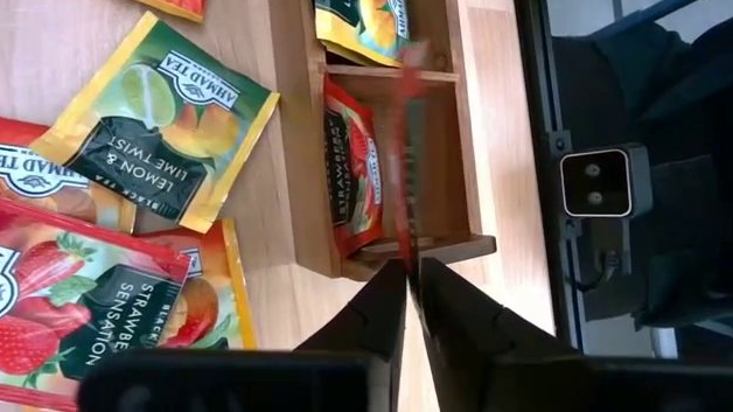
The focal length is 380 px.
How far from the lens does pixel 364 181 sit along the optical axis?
0.158 m

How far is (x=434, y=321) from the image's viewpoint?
0.273 ft

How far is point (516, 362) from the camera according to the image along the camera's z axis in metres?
0.048

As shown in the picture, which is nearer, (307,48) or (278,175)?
(307,48)

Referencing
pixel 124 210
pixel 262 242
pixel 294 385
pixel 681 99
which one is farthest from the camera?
pixel 681 99

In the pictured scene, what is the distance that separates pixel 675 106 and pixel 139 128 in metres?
0.742

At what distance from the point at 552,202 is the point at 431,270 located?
21.9 cm

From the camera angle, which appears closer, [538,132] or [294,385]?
[294,385]

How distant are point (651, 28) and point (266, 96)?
76.5cm

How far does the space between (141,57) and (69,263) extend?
0.086m

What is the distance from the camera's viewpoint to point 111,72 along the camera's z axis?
15.1 cm

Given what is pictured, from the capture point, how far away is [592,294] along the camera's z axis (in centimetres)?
28.7

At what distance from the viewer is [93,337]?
0.137 metres

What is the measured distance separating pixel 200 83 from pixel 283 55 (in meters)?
0.039

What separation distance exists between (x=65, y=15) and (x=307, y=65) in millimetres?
95

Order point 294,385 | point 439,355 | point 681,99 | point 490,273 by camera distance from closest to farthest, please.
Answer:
point 294,385
point 439,355
point 490,273
point 681,99

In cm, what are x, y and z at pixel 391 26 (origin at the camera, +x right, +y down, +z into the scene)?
(1.2, -8.4, 17.6)

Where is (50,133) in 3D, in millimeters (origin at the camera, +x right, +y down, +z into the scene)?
(-117, -27, 139)

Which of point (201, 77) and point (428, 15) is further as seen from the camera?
point (428, 15)

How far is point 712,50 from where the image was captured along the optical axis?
581 millimetres

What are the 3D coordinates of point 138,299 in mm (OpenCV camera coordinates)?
(-88, 36, 144)

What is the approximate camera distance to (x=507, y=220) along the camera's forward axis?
254mm

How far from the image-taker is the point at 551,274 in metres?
0.278
